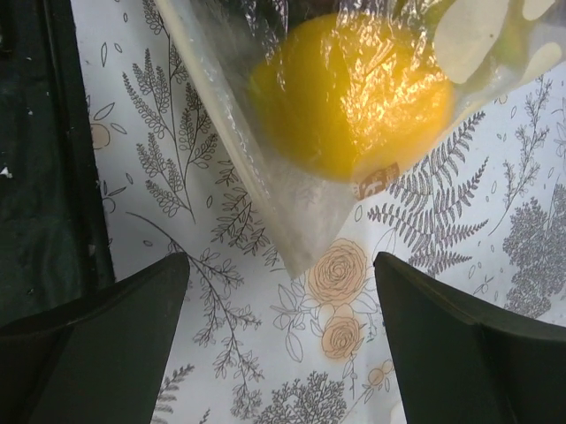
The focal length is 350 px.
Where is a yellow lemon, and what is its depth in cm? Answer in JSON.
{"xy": [352, 96], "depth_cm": 11.2}
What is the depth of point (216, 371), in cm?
18.1
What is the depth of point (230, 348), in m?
0.181
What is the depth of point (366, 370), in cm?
21.8
